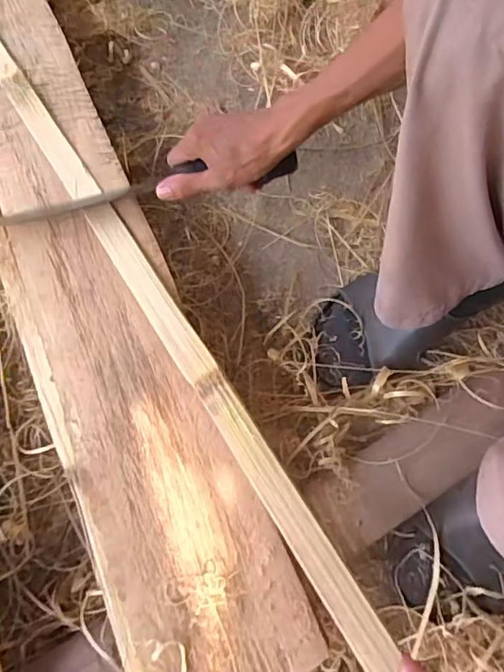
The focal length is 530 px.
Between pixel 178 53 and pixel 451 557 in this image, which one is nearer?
pixel 451 557

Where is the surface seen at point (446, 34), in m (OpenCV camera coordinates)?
(0.070, -0.108, 0.167)

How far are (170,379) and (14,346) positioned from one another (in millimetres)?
203

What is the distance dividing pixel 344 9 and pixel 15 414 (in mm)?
581

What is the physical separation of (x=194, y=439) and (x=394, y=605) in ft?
0.808

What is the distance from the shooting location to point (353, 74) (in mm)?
401

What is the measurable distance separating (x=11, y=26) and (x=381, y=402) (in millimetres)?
595

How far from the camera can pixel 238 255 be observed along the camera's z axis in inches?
24.05

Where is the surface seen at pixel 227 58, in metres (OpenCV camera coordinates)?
(-0.031, -0.364, 0.641)

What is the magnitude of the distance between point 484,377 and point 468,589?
178mm

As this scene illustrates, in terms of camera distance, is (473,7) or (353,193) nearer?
(473,7)

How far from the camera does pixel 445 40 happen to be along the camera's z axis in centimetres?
16.9

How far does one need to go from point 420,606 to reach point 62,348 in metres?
0.388

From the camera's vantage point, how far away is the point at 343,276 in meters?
0.593

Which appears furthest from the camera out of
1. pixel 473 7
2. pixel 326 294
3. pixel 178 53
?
pixel 178 53

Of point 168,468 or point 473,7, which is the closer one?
point 473,7

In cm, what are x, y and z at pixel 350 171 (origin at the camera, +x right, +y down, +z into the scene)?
(12.2, -20.5, 61.7)

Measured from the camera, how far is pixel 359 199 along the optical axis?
603 mm

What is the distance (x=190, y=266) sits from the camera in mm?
607

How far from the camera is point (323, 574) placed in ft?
1.388

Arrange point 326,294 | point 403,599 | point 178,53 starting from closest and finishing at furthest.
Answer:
point 403,599, point 326,294, point 178,53

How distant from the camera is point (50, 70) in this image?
57.6 cm

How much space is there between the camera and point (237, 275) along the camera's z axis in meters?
0.607
